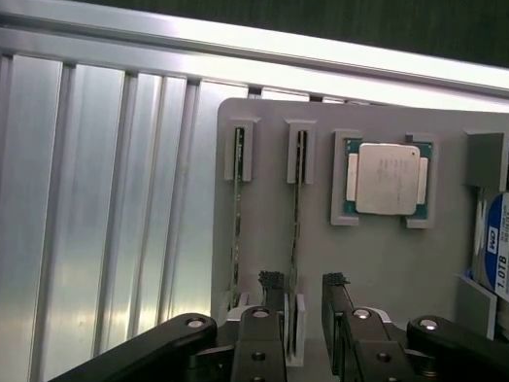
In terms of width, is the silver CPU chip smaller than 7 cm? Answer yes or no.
Yes.
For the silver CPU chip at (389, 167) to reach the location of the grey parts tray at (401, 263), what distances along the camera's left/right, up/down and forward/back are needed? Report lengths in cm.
Right: 1.3 cm, down: 6.2 cm and forward: 1.7 cm.
